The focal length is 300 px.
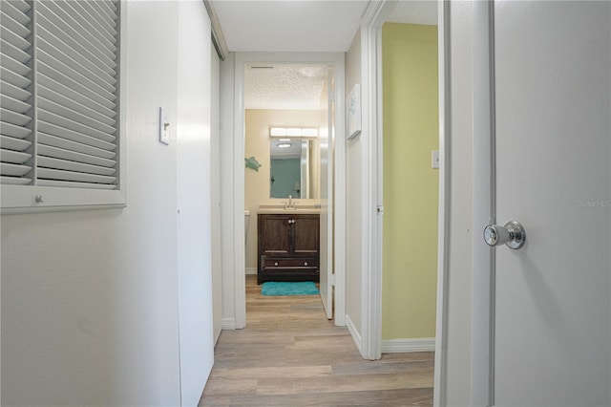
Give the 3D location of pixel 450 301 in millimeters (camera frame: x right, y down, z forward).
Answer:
(478, 323, 1004)

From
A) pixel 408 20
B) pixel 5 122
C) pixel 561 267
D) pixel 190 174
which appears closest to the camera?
pixel 5 122

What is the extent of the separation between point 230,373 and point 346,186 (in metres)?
1.58

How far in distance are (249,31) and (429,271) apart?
7.03ft

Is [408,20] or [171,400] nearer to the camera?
[171,400]

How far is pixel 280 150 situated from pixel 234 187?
1982mm

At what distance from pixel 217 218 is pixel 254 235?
6.45 feet

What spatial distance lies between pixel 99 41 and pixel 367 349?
6.72 feet

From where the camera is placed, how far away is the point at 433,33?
6.97 feet

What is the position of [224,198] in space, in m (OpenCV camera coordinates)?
(-0.67, -0.04, 2.53)

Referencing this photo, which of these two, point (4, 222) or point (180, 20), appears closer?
point (4, 222)

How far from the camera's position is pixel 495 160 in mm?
706

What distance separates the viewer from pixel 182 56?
1.33 meters

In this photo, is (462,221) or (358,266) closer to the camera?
(462,221)

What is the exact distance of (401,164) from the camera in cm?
210

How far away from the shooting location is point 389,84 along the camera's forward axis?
6.84 feet

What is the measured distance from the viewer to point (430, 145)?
2109 millimetres

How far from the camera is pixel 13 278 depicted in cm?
47

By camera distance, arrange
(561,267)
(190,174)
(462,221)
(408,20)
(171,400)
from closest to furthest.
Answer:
(561,267)
(462,221)
(171,400)
(190,174)
(408,20)

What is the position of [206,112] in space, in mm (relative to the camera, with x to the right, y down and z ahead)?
(-585, -540, 1800)

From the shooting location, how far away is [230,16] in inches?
79.0

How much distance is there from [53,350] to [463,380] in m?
1.05

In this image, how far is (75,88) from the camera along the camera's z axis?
1.97 ft
